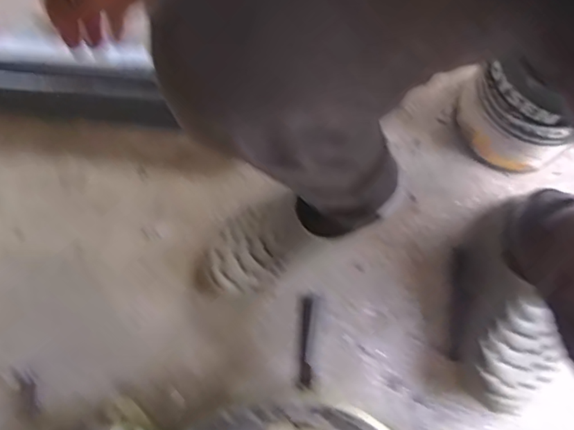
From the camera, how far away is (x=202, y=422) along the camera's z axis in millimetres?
574

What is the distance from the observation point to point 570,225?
1.693 ft

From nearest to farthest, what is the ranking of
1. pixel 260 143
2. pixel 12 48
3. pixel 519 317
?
pixel 260 143
pixel 519 317
pixel 12 48

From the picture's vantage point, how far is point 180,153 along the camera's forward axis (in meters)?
0.736

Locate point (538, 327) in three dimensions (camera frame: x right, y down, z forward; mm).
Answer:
(299, 134, 614)

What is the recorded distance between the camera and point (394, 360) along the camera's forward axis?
667 mm

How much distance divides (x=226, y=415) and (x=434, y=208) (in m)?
0.395

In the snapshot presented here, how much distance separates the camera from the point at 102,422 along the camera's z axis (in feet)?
2.038

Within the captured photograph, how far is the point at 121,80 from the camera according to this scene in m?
0.725

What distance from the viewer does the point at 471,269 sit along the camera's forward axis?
69.8 cm

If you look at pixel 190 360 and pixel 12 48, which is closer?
pixel 190 360

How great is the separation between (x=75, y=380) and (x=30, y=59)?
43.8 cm

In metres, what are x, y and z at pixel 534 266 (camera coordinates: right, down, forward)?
(0.261, 0.054, 0.543)

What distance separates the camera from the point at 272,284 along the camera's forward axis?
662 mm

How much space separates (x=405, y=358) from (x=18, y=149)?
60.5 centimetres

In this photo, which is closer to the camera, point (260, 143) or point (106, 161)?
point (260, 143)

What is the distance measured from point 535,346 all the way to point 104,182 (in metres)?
0.601

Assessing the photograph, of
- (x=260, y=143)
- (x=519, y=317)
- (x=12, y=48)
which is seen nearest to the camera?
(x=260, y=143)

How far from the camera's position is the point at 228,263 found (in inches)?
25.41

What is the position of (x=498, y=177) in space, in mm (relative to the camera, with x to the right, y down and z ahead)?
(296, -52, 724)

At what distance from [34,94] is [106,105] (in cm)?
9.8

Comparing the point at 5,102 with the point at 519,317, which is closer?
the point at 519,317

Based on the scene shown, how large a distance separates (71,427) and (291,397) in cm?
26.8
